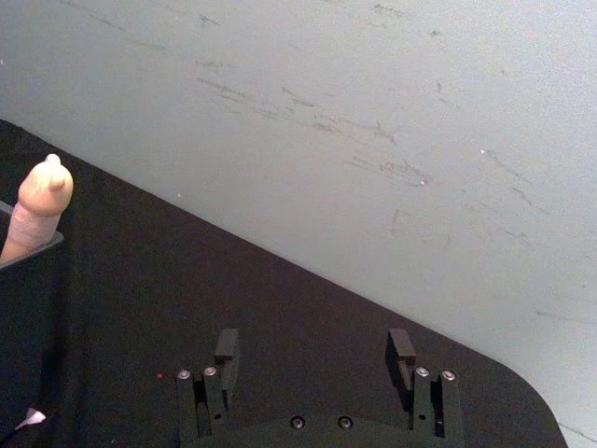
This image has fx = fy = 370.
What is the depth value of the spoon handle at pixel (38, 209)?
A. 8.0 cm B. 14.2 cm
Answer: B
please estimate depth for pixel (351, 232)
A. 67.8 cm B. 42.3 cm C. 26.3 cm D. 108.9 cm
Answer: B
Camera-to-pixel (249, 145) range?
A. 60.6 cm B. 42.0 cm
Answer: B
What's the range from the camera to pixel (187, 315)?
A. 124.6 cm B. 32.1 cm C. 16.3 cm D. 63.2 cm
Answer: B
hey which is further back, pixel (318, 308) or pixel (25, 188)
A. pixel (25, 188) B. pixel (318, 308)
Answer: B
